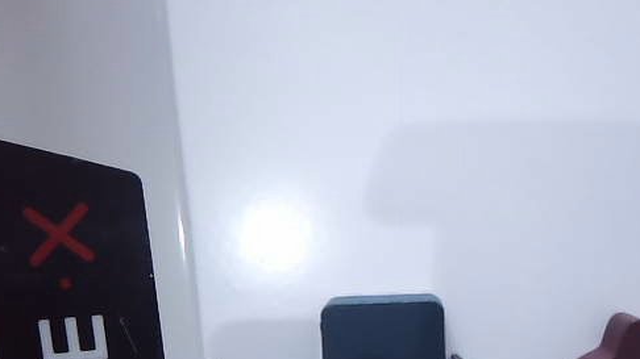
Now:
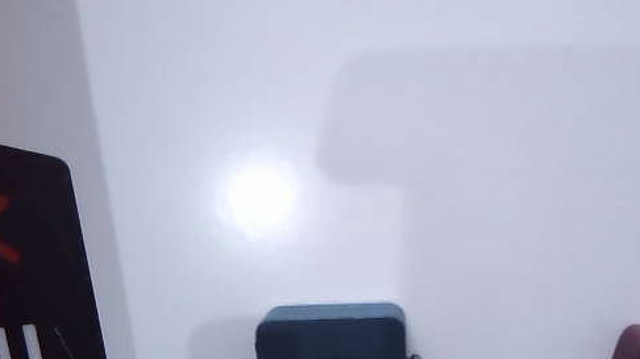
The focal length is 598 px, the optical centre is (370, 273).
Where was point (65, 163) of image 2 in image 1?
[138, 177]
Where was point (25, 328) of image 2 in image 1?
[94, 318]
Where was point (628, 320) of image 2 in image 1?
[614, 308]
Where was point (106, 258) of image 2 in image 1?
[169, 257]
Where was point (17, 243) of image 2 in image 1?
[93, 244]
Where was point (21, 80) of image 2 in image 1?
[105, 107]
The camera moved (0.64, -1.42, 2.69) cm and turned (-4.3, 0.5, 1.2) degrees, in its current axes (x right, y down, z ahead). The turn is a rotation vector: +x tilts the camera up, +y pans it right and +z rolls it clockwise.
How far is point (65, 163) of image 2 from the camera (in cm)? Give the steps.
Match in image 1: (138, 177)
Lens distortion: small
Without the rotation = (138, 177) rotated by (4.3, -0.5, -1.2) degrees = (126, 135)
Disparity in x = 126 - 65 = 61 px
Pixels from centre = 126 - 370 = -244 px
Depth = (focal length * move right - pixels from centre * move ahead) / disparity = (598 * 0.64 - (-244) * 2.69) / 61 = (382.72 - (-656.36)) / 61 = 1039.08 / 61 = 17.0 cm
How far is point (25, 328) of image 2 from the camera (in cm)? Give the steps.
Match in image 1: (94, 318)
Lens distortion: small
Without the rotation = (94, 318) rotated by (4.3, -0.5, -1.2) degrees = (89, 279)
Disparity in x = 89 - 25 = 64 px
Pixels from centre = 89 - 370 = -281 px
Depth = (focal length * move right - pixels from centre * move ahead) / disparity = (598 * 0.64 - (-281) * 2.69) / 64 = (382.72 - (-755.89)) / 64 = 1138.61 / 64 = 17.8 cm
